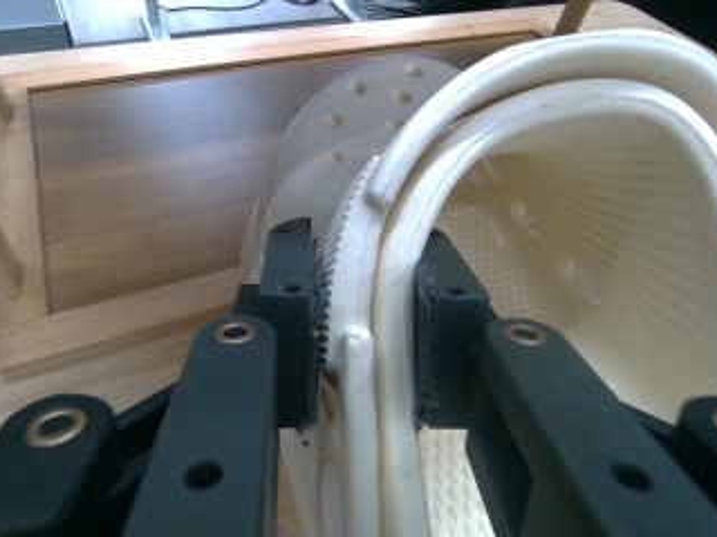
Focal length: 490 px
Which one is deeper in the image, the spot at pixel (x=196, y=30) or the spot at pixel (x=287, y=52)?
the spot at pixel (x=196, y=30)

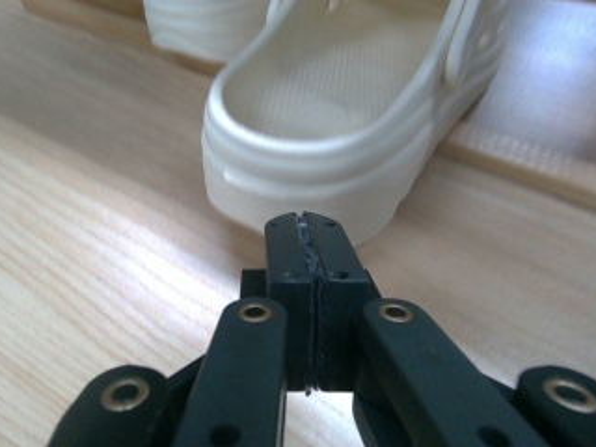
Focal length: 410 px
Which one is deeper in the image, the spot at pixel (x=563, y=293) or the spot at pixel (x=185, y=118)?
the spot at pixel (x=185, y=118)

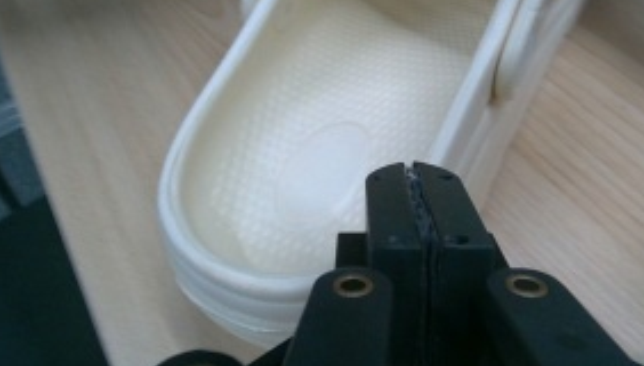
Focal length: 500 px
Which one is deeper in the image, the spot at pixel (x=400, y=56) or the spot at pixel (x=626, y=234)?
the spot at pixel (x=400, y=56)

